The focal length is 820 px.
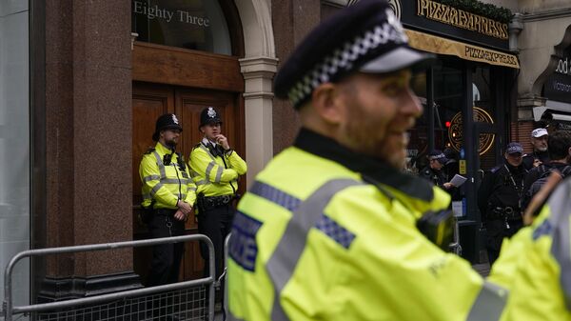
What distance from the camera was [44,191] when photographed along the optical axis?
716 centimetres

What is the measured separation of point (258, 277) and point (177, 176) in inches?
240

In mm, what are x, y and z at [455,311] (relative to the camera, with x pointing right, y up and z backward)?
(328, -292, -1589)

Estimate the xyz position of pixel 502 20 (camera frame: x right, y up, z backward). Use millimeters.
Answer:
(3676, 2365, -13914)

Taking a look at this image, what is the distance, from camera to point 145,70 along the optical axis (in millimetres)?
8188

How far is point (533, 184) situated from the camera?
7.30m

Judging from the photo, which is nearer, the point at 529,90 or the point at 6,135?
the point at 6,135

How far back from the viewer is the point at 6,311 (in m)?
4.93

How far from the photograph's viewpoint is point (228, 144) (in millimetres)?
9250

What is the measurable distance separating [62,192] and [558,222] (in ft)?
19.9

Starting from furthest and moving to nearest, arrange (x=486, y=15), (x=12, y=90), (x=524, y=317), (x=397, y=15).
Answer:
(x=486, y=15), (x=397, y=15), (x=12, y=90), (x=524, y=317)

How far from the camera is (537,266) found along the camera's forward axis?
1.53 metres

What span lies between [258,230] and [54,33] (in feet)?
19.1

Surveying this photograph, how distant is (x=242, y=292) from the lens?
187 cm

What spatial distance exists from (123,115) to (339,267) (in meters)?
6.02

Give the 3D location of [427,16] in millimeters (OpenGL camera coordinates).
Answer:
(2087, 2108, -12078)

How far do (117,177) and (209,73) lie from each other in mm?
2061

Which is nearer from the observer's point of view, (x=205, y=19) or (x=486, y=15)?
(x=205, y=19)

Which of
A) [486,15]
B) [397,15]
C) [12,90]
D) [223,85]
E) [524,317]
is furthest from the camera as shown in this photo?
[486,15]

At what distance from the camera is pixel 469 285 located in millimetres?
1617

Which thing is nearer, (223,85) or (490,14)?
(223,85)

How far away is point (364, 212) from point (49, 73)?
236 inches

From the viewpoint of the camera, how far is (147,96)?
8.38 m
